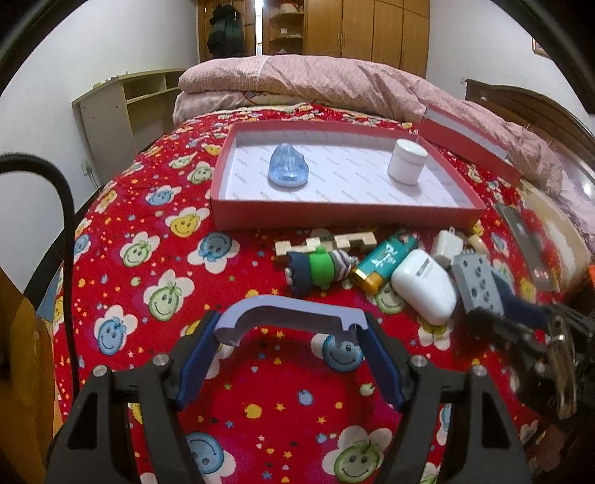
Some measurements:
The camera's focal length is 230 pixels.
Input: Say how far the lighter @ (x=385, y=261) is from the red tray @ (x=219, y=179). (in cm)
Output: They're about 15.5 cm apart.
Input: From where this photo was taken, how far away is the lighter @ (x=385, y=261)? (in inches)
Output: Depth: 6.1 in.
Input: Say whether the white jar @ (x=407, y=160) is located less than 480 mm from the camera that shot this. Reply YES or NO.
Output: YES
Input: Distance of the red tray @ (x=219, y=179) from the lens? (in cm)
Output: It's about 19.2 cm away.
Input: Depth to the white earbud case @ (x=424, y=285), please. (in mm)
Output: About 134 mm.
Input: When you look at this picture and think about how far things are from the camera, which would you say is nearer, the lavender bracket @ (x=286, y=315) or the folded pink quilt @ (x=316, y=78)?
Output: The lavender bracket, by the look of it.
